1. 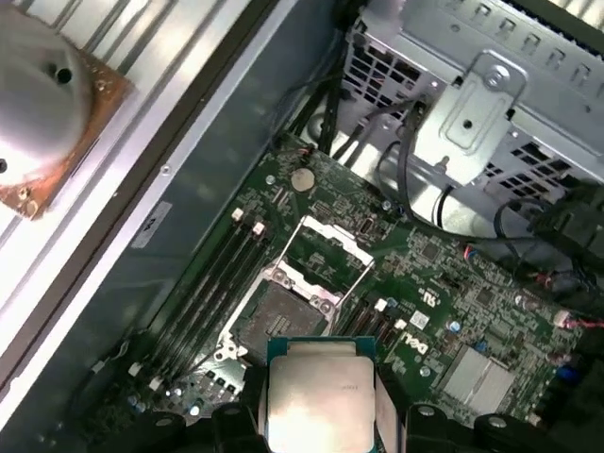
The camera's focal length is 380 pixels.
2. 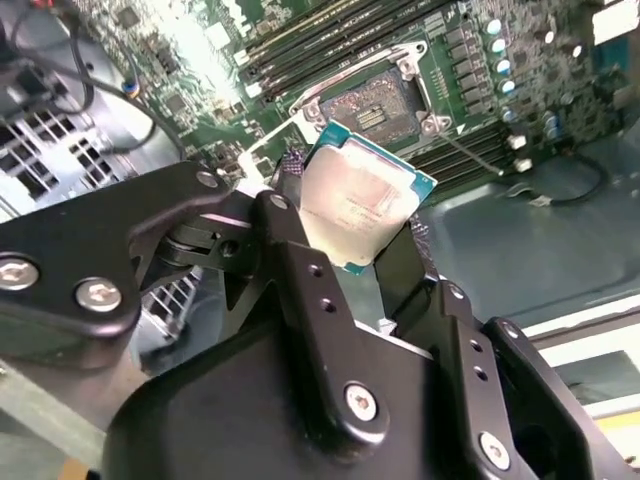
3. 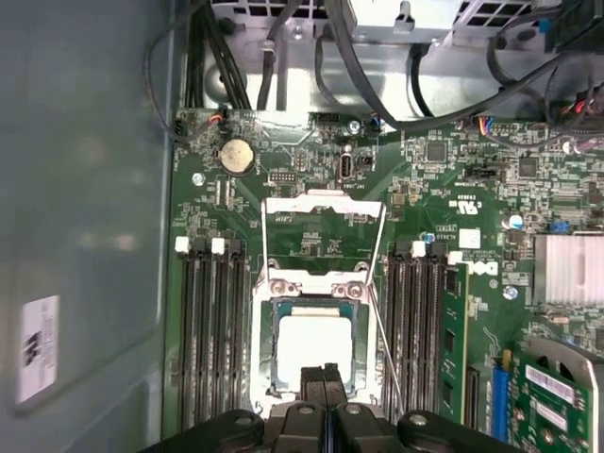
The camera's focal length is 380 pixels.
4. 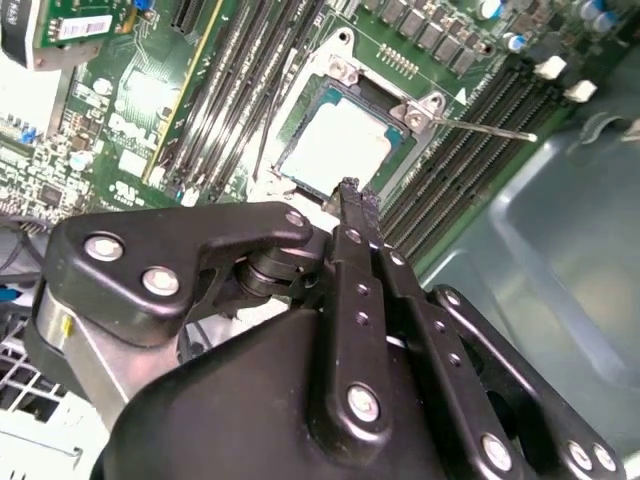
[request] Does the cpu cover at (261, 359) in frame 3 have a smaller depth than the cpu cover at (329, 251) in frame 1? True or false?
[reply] True.
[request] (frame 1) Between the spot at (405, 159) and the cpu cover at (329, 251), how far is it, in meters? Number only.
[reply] 0.102
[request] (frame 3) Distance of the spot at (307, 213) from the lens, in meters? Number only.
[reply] 0.225
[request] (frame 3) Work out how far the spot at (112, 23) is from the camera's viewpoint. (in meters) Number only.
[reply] 0.159
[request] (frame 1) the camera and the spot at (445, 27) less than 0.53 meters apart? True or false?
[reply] True.
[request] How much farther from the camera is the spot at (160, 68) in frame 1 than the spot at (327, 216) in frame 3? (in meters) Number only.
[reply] 0.116
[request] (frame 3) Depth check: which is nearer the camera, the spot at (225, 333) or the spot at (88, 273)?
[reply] spot at (88, 273)
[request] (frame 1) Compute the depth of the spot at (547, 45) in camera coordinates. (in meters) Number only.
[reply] 0.242
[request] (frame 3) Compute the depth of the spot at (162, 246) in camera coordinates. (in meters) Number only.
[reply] 0.222
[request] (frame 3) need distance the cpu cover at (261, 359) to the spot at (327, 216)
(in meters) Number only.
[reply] 0.095
